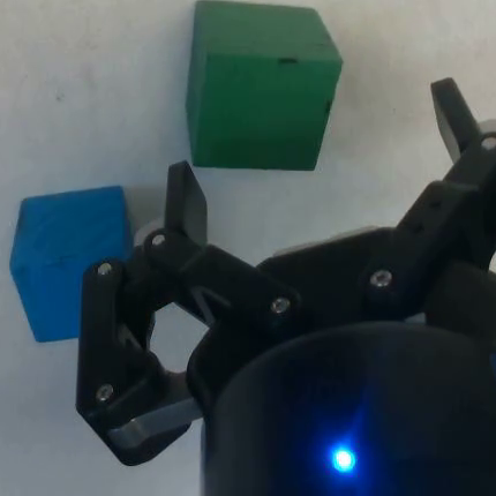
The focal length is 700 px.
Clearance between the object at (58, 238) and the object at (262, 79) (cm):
5.4
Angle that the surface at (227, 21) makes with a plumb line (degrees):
0
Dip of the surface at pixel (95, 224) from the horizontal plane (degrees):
90
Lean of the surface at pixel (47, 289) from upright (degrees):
89
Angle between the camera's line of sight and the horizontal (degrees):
48
